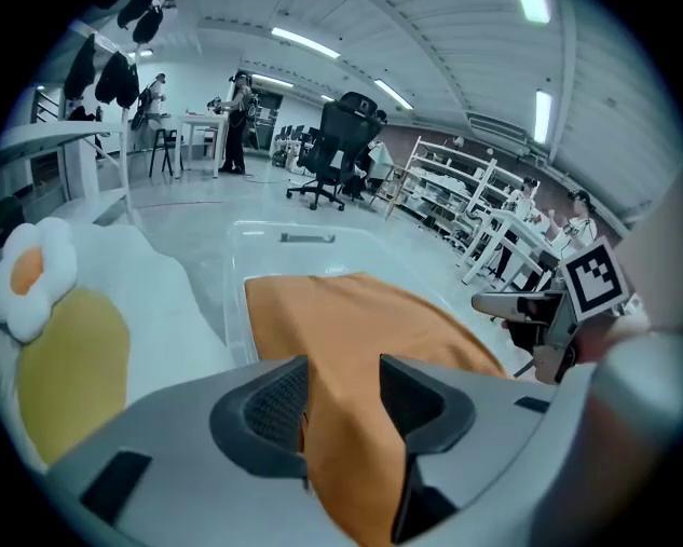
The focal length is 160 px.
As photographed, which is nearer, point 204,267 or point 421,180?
point 204,267

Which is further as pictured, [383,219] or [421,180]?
[421,180]

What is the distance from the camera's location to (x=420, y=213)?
3555 millimetres

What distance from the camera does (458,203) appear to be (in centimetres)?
282.1

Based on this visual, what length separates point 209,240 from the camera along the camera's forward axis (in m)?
0.70

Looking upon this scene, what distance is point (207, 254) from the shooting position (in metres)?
0.62

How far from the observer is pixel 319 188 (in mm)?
1635

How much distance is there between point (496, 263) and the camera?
246.8 centimetres

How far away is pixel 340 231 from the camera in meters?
0.51

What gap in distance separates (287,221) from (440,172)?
410.9 centimetres

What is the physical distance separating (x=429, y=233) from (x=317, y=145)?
235.4 centimetres

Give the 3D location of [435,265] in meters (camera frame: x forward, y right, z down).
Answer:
(1.436, 0.898, -0.075)

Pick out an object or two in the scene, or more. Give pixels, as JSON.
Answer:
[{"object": "orange pillow", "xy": [343, 319]}]

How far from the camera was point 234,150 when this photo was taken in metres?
1.78

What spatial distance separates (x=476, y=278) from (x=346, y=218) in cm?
173.5

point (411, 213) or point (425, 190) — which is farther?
point (411, 213)

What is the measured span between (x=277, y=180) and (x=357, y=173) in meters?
1.19

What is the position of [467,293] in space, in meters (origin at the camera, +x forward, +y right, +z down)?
(1.206, 1.099, 0.175)
